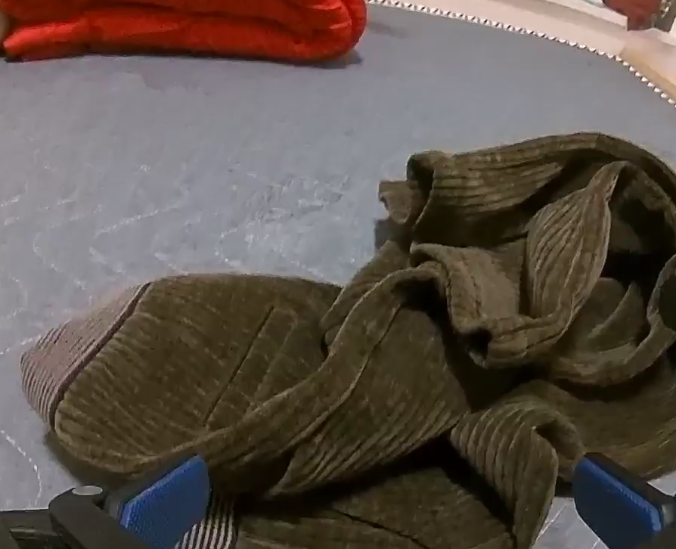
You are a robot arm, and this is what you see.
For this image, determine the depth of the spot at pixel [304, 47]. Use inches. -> Somewhere near 32.9 inches.
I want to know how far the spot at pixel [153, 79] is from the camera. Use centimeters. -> The depth is 70.0 centimeters.
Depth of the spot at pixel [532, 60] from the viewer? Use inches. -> Its depth is about 45.1 inches.
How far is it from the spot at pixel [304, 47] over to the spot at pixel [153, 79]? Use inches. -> Estimated: 9.9 inches.
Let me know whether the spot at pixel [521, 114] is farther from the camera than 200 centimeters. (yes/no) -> no
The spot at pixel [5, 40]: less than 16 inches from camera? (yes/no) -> no
